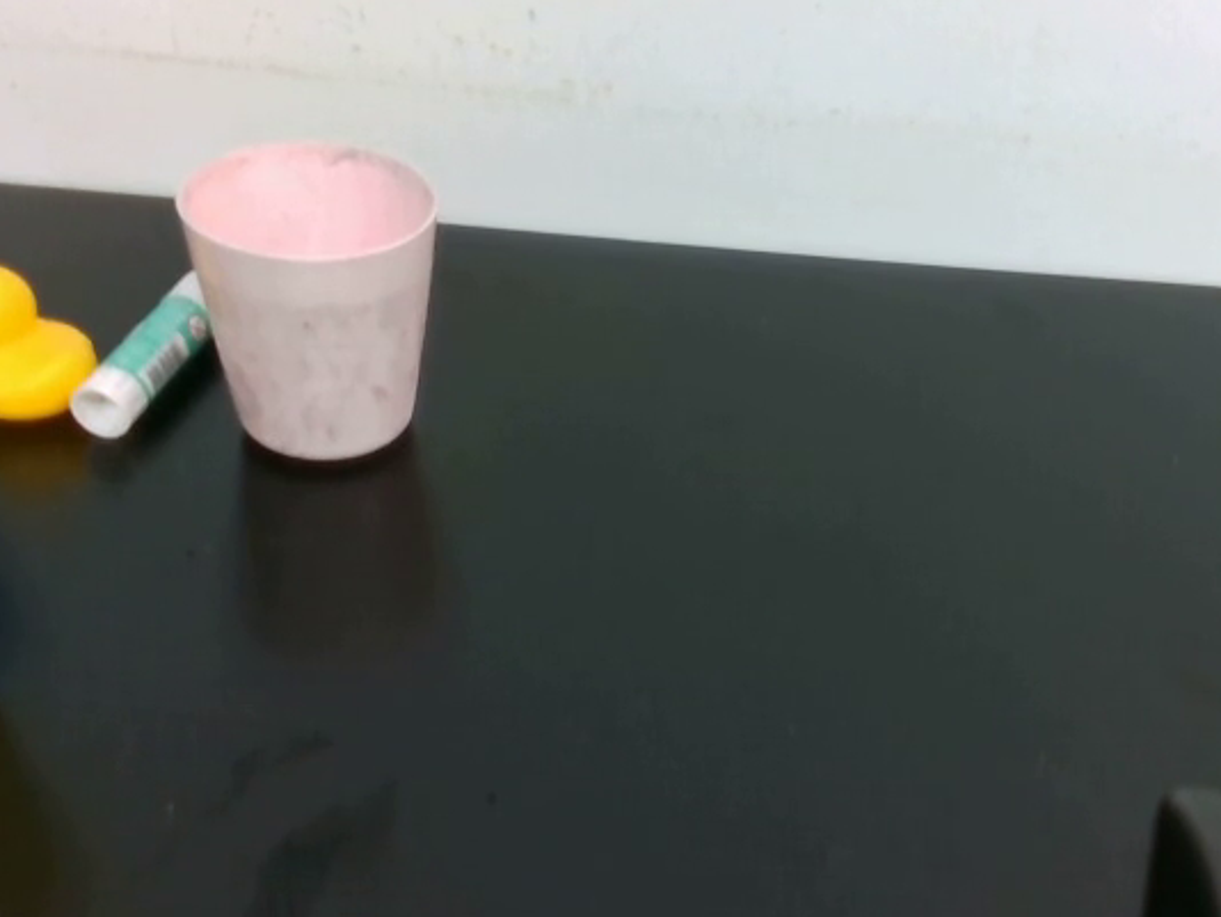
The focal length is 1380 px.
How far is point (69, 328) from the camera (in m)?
0.496
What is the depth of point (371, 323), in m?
0.449
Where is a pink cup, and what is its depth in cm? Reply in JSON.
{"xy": [312, 296], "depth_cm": 43.2}
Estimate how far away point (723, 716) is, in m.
0.406
